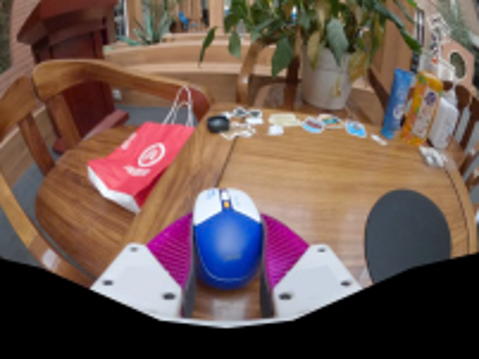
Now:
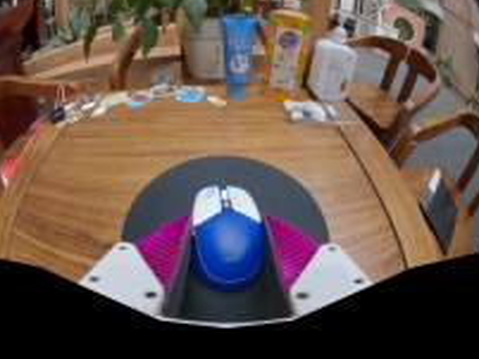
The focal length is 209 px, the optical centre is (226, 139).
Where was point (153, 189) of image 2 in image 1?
[376, 214]
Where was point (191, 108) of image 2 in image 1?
[361, 143]
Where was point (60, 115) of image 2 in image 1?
[224, 124]
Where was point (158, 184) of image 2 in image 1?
[378, 210]
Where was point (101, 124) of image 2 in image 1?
[289, 146]
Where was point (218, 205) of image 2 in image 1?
moved
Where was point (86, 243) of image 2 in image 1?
hidden
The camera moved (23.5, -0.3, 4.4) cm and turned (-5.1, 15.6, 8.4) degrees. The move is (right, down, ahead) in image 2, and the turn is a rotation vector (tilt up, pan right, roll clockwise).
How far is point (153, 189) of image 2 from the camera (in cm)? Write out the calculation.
In image 1: (376, 214)
Lens distortion: too large to triangulate
Estimated depth: about 22.7 cm
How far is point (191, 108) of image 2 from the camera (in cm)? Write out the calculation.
In image 1: (361, 143)
Lens distortion: too large to triangulate
Estimated depth: about 37.2 cm
